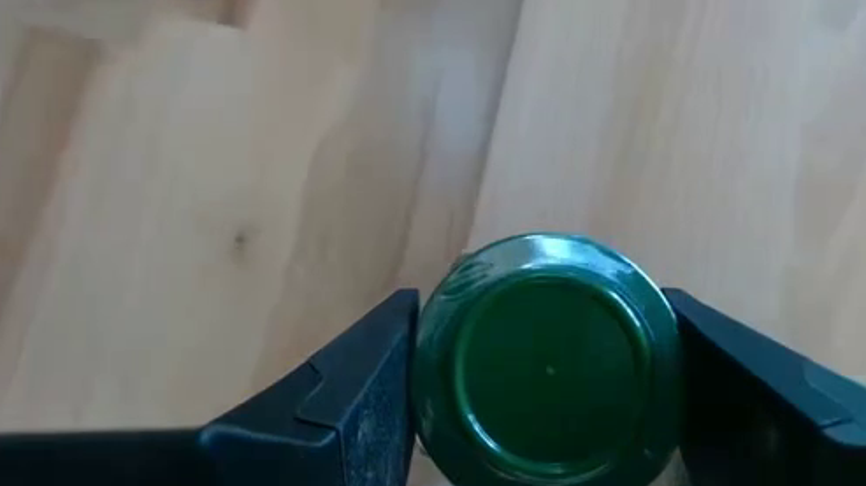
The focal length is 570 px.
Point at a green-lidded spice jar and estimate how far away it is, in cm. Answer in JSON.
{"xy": [547, 376], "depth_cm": 8.4}
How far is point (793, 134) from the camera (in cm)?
22.6
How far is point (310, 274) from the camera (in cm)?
23.9
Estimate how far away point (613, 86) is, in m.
0.219
